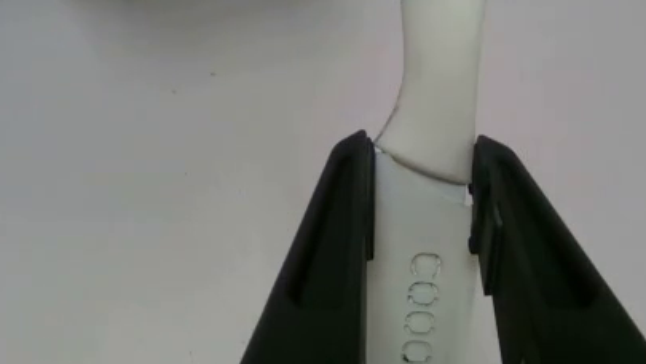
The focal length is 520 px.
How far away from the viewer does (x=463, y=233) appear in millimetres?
115

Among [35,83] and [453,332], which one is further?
[35,83]

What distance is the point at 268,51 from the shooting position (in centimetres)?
27.3

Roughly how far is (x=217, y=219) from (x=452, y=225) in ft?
0.507

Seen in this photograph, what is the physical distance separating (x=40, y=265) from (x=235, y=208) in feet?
0.267

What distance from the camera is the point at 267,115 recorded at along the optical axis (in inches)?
10.41

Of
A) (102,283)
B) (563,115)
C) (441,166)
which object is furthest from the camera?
(563,115)

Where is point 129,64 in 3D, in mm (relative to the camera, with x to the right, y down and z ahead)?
(-91, -56, 260)

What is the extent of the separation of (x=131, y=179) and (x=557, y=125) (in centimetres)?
22.7

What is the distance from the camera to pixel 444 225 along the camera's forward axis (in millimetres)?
114

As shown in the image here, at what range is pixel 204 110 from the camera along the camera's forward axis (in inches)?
10.25

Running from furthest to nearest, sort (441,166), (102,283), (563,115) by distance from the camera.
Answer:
1. (563,115)
2. (102,283)
3. (441,166)

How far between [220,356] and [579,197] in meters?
0.204

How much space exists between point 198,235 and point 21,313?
7.4 cm

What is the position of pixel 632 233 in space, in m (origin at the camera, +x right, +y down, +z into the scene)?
(0.176, 0.030, 0.280)

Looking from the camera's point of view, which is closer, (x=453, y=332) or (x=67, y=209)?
(x=453, y=332)

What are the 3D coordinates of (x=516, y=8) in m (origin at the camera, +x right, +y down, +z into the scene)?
(0.118, -0.106, 0.305)

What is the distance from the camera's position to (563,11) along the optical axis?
0.310 meters

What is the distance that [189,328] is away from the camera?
236 mm

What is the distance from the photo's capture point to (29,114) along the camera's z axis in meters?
0.248

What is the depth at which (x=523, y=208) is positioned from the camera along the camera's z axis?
0.317 feet

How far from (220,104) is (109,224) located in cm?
7.4

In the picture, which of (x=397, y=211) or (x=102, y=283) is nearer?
(x=397, y=211)
